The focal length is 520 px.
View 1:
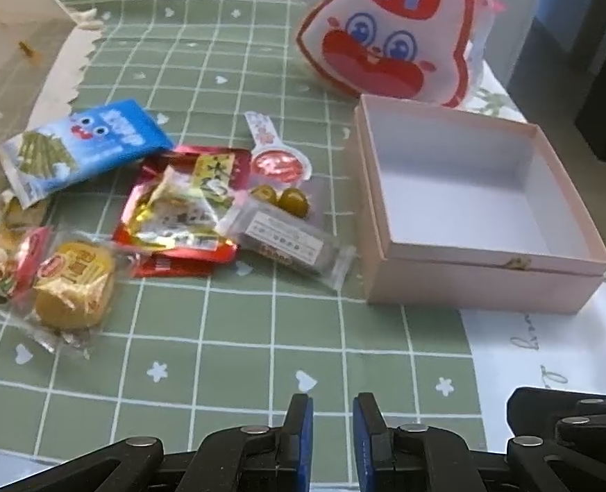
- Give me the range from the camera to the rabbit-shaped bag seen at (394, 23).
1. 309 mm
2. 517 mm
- 2. 517 mm
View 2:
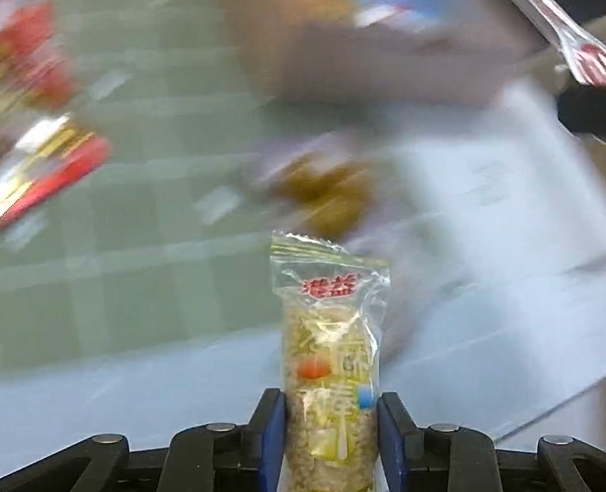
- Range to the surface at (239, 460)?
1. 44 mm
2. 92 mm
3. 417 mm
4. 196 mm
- 2. 92 mm
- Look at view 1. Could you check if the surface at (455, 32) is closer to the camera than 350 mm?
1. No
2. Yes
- 1. No
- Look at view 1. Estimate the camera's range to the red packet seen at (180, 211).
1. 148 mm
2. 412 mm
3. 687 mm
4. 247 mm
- 2. 412 mm
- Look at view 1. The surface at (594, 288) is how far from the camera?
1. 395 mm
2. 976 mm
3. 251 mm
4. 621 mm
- 1. 395 mm
